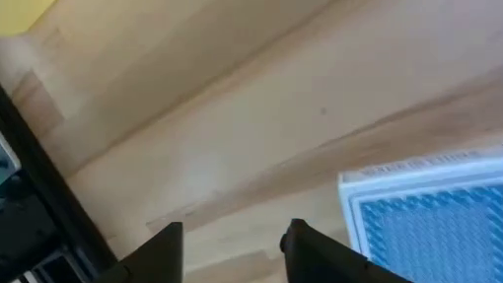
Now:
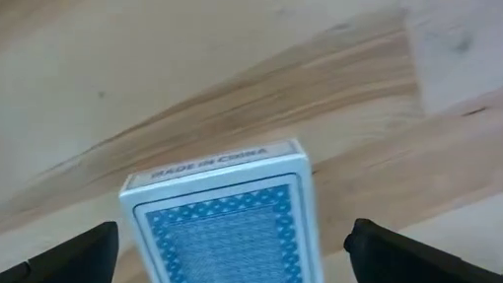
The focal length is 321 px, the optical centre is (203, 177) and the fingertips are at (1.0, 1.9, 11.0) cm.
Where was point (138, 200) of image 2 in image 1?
[354, 192]
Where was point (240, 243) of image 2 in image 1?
[447, 233]
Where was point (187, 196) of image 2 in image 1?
[400, 190]
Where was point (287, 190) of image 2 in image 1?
out of view
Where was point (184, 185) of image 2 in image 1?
[398, 181]
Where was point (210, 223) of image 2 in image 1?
[419, 213]
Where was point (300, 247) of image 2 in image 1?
out of view
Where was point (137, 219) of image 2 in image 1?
[351, 206]
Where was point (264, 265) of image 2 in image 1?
[470, 256]
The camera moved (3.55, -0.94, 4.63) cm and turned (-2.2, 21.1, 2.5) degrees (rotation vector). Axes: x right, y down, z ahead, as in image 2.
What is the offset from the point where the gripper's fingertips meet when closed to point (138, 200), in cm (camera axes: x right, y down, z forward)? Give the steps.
Match in image 1: (354, 192)
Lens distortion: small
Corrected for the turn = (354, 192) rotated by (2.2, -21.1, -2.5) degrees = (226, 175)
Disparity in x = 226 - 138 = 88 px
Pixels from centre = 226 - 203 = 23 px
Depth = (focal length · move right - pixels from centre · move ahead) / disparity = (321 · 3.55 - 23 · 4.63) / 88 = (1139.55 - 106.49) / 88 = 1033.06 / 88 = 11.7 cm
Right of the camera = (x - centre x) · depth / focal length = (138 - 203) · 11.7 / 321 = -2.4 cm
Down from the camera = (y - centre y) · depth / focal length = (200 - 177) · 11.7 / 321 = 0.8 cm
From the fingertips = (right, down, depth) - fingertips = (-2.4, 0.8, 11.7) - (1.0, 1.9, 11.0) = (-3.4, -1.1, 0.7) cm
Between the fingers? maybe
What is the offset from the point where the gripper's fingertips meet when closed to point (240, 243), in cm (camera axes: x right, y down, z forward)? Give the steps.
Match in image 1: (447, 233)
Lens distortion: small
Corrected for the turn = (447, 233) rotated by (2.2, -21.1, -2.5) degrees = (297, 205)
Disparity in x = 297 - 240 = 57 px
Pixels from centre = 297 - 203 = 94 px
Depth = (focal length · move right - pixels from centre · move ahead) / disparity = (321 · 3.55 - 94 · 4.63) / 57 = (1139.55 - 435.22) / 57 = 704.33 / 57 = 12.4 cm
Right of the camera = (x - centre x) · depth / focal length = (240 - 203) · 12.4 / 321 = 1.4 cm
Down from the camera = (y - centre y) · depth / focal length = (243 - 177) · 12.4 / 321 = 2.5 cm
From the fingertips = (right, down, depth) - fingertips = (1.4, 2.5, 12.4) - (1.0, 1.9, 11.0) = (0.4, 0.6, 1.4) cm
Between the fingers? maybe
